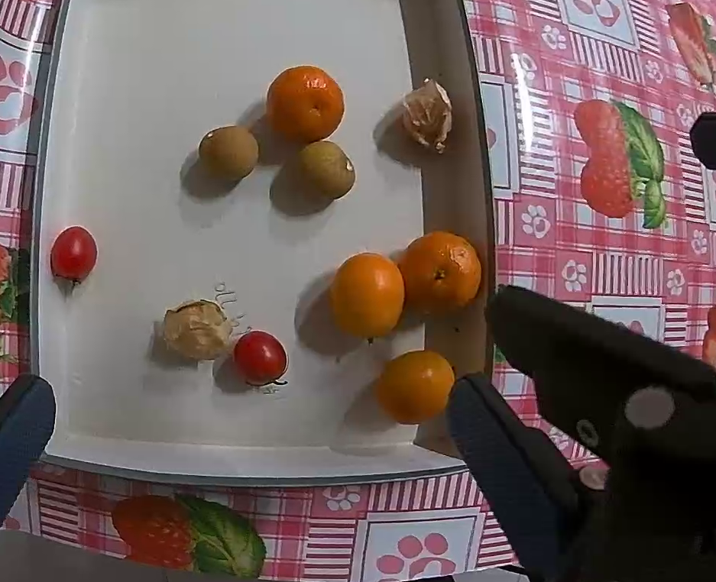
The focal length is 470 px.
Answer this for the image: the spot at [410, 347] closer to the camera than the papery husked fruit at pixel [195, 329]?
No.

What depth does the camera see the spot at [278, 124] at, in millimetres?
199 mm.

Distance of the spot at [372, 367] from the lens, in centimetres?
22.9 cm.

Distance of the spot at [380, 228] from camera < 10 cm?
No.

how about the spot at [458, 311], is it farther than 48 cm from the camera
No.

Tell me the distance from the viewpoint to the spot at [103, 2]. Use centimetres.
20.0 cm.

